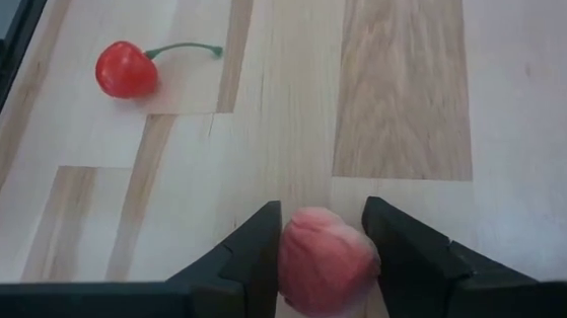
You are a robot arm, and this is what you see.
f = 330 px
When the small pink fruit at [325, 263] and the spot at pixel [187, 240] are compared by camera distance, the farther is the spot at pixel [187, 240].
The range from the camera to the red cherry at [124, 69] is 130 mm.
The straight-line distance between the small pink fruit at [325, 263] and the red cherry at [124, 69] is 107 mm.
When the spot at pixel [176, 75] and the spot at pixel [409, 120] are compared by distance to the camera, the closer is the spot at pixel [409, 120].
